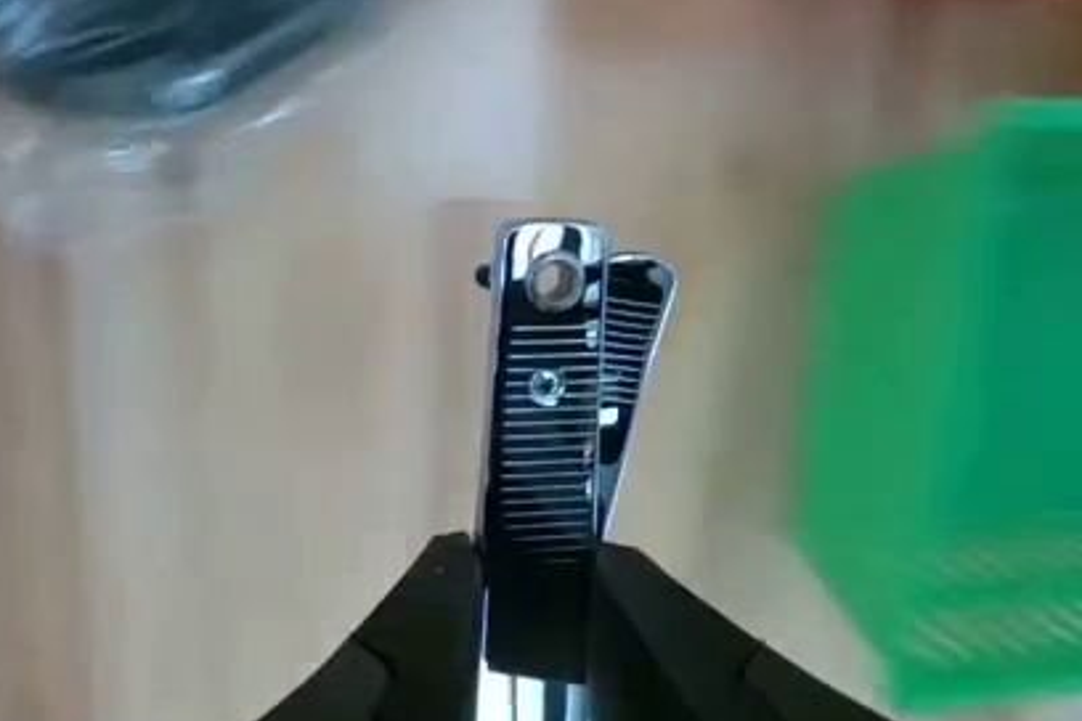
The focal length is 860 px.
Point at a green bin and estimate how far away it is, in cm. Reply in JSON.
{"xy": [1046, 523], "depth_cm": 23.6}
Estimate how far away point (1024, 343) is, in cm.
21.8
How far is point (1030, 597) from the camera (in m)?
0.21
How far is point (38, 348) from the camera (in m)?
0.17
